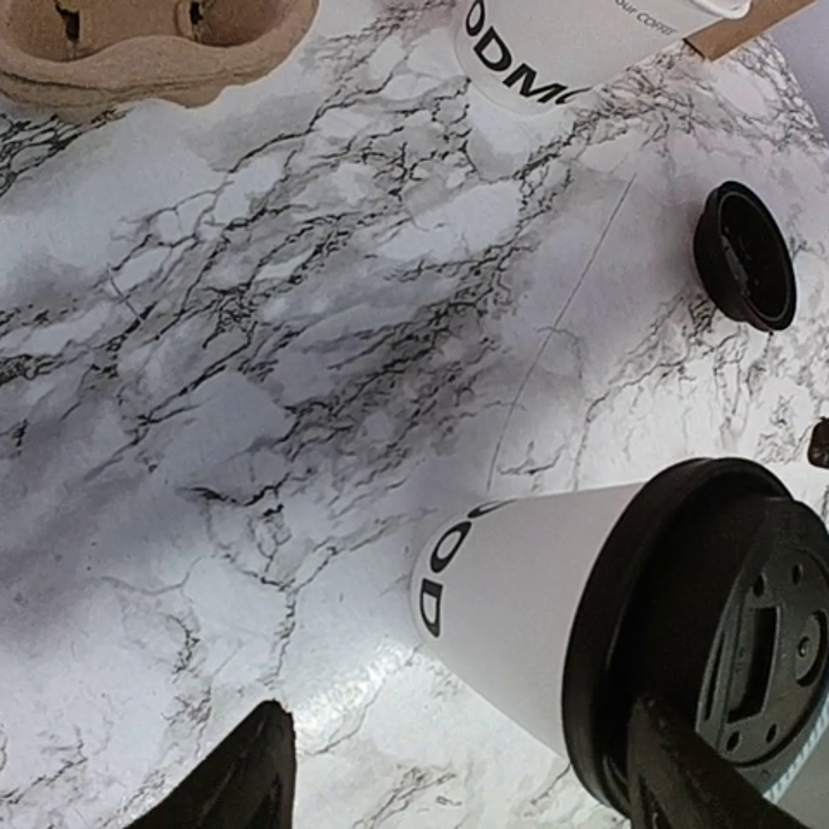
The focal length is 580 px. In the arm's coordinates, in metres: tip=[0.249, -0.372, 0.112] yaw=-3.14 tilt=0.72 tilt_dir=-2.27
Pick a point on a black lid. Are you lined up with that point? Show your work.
Black lid: pixel (710, 600)
Spot straight below the gripper: (307, 616)
Offset right in the image ≈ 0.037 m
Offset up in the image ≈ 0.022 m
Image right, in the arm's axes = (cos(yaw), sin(yaw)) = (cos(-3.14), sin(-3.14)) = (-1.000, -0.002)
Image up, in the arm's axes = (-sin(yaw), cos(yaw)) = (0.002, -1.000)
Move = offset right · image right + offset up · image up = 0.037 · (-1.000, -0.002) + 0.022 · (0.002, -1.000) = (-0.037, -0.022) m
New position = tip + move = (0.249, -0.372) + (-0.037, -0.022) = (0.212, -0.394) m
Distance to move = √((-0.037)² + (-0.022)²) = 0.043 m
Lined up (within 0.02 m)? 0.043 ≥ 0.02, so no
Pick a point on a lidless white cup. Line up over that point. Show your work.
Lidless white cup: pixel (534, 52)
Spot straight below the gripper: (307, 616)
Offset right in the image ≈ 0.071 m
Offset up in the image ≈ 0.211 m
Image right, in the arm's axes = (cos(yaw), sin(yaw)) = (cos(-3.14), sin(-3.14)) = (-1.000, -0.002)
Image up, in the arm's axes = (-sin(yaw), cos(yaw)) = (0.002, -1.000)
Move = offset right · image right + offset up · image up = 0.071 · (-1.000, -0.002) + 0.211 · (0.002, -1.000) = (-0.071, -0.211) m
New position = tip + move = (0.249, -0.372) + (-0.071, -0.211) = (0.178, -0.583) m
Distance to move = √((-0.071)² + (-0.211)²) = 0.223 m
Lined up before moving (within 0.02 m)? 0.223 ≥ 0.02, so no
